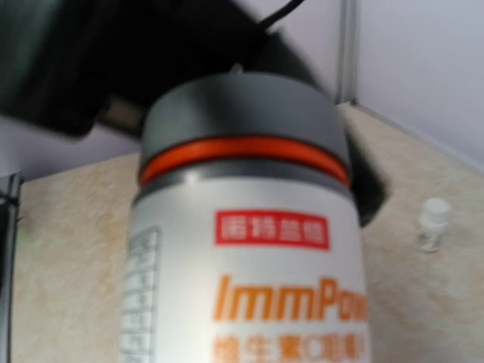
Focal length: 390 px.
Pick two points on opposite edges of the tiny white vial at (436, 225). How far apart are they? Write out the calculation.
Actual size ≈ 3.4 cm
Edge pixels: (418, 222), (447, 227)
Size in the image = √((447 - 418)² + (227 - 222)²) = 29 px
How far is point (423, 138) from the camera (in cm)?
72.5
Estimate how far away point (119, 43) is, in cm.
11.5
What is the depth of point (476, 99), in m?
0.589
